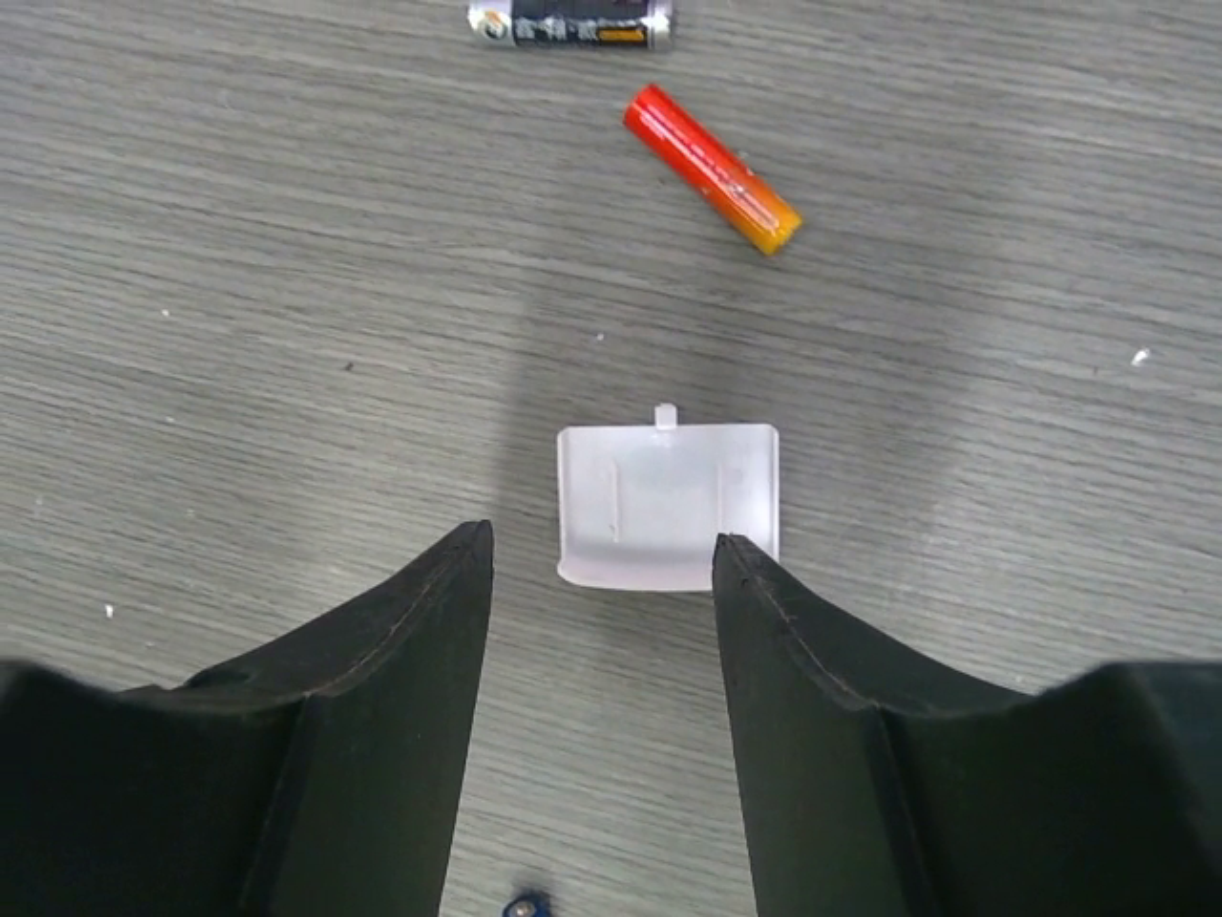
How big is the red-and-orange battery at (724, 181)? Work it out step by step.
Physical span ≈ 4.2 cm
Edge pixels: (634, 97), (788, 240)
Span in the image = √((788 − 634)² + (240 − 97)²) = 210 px
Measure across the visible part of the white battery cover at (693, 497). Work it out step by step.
Physical span ≈ 4.9 cm
Edge pixels: (558, 497), (778, 497)
Span in the image = 778 − 558 = 220 px
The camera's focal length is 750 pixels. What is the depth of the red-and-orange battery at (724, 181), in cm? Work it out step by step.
Depth = focal length × physical span / span in the image = 750 × 4.2 / 210 = 15.0 cm
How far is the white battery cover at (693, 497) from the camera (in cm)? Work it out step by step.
Depth = focal length × physical span / span in the image = 750 × 4.9 / 220 = 16.7 cm
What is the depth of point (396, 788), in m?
0.086
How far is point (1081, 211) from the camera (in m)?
0.151
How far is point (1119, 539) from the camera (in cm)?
15.7
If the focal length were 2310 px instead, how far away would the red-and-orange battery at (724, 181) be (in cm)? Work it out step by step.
Depth = focal length × physical span / span in the image = 2310 × 4.2 / 210 = 46.2 cm
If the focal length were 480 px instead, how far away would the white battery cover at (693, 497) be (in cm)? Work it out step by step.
Depth = focal length × physical span / span in the image = 480 × 4.9 / 220 = 10.7 cm
